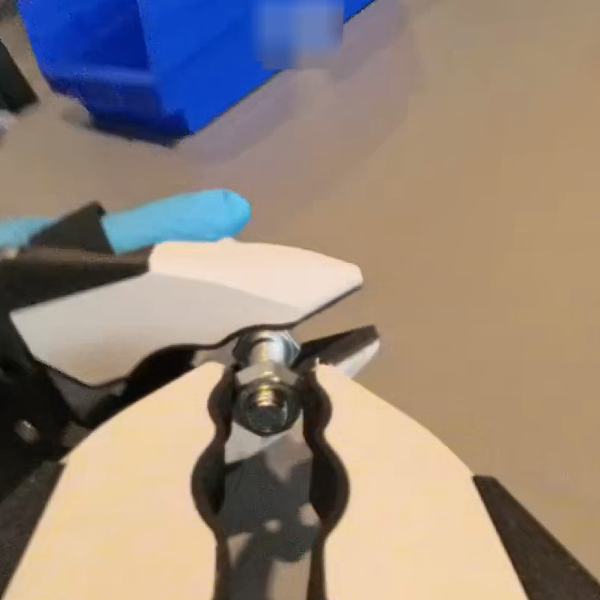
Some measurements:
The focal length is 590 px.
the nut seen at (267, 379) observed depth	0.133 m
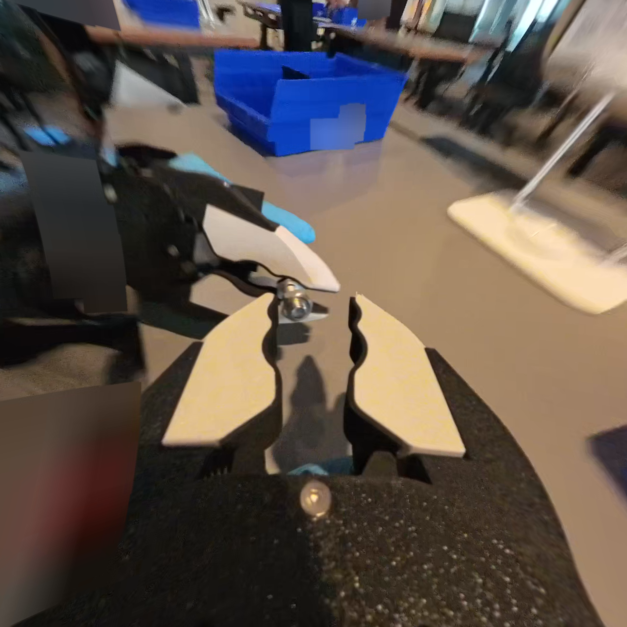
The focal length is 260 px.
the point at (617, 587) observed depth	0.144 m
